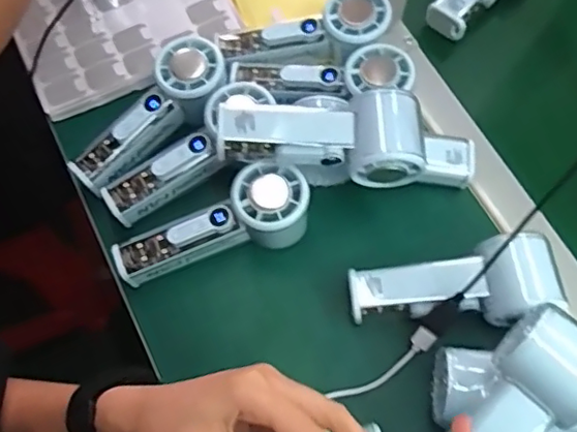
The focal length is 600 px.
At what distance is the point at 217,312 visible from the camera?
0.480 metres

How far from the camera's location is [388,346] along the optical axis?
45.6 cm

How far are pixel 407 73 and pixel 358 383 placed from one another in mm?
249

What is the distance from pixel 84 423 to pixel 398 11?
44.1 centimetres

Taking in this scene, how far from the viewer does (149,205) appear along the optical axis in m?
0.482

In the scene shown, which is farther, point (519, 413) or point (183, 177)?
point (183, 177)

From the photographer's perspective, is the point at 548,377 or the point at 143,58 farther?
the point at 143,58

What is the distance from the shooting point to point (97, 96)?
535 millimetres

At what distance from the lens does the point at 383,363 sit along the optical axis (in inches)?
17.76

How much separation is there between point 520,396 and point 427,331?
9.0 cm

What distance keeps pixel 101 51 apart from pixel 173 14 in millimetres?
76

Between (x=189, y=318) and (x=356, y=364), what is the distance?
13.5cm

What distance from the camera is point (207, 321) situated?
476 mm

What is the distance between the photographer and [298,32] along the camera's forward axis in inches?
20.23

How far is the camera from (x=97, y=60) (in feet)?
1.800

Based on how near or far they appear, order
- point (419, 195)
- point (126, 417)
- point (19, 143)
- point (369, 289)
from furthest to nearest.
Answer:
point (19, 143), point (419, 195), point (369, 289), point (126, 417)

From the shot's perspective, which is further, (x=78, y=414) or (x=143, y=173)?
(x=143, y=173)

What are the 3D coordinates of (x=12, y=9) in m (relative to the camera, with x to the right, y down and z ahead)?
(-0.233, -0.175, 0.505)

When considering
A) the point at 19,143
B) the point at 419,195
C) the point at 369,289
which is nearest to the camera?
the point at 369,289

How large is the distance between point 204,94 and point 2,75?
284 millimetres

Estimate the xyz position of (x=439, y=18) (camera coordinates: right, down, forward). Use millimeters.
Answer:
(144, -189, 569)

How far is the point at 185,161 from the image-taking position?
18.57 inches

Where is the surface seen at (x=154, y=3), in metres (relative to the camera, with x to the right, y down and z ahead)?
(-0.128, -0.204, 0.572)
